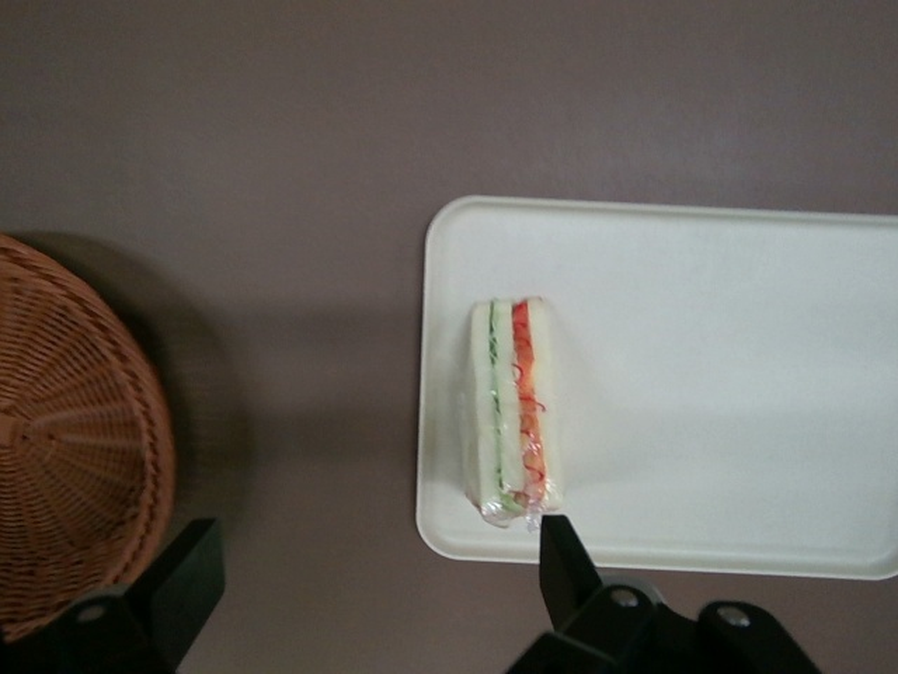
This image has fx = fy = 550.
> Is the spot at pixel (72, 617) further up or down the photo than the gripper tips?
Down.
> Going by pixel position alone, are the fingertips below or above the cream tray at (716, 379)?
Below.
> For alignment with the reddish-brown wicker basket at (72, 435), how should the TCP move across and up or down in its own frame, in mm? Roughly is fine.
Left by 263 mm / down by 52 mm.
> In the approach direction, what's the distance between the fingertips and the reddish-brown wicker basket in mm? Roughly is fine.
225 mm.
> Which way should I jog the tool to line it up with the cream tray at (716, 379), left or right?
Right.
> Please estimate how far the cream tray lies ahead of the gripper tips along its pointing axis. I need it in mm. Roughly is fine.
224 mm.
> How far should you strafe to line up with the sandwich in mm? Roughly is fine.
Right by 51 mm.
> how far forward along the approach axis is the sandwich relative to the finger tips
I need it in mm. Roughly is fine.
166 mm.
